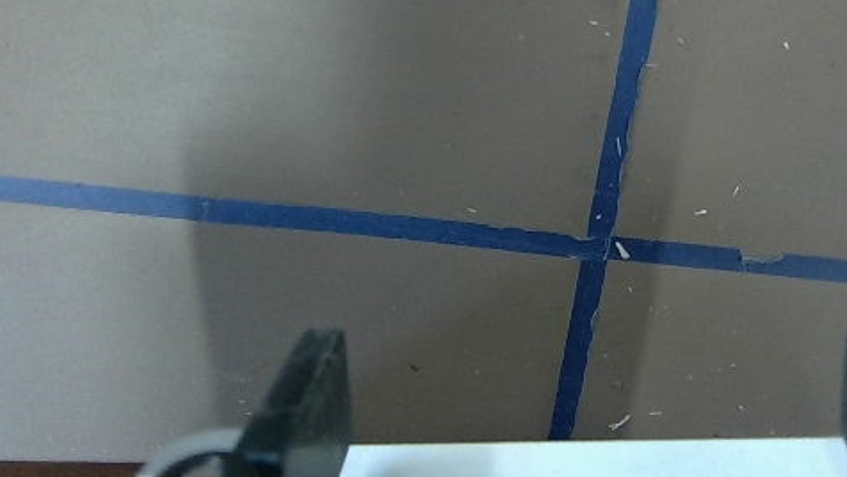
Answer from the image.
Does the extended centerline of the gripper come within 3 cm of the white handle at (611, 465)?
Nope
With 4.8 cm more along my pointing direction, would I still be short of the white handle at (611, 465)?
Nope
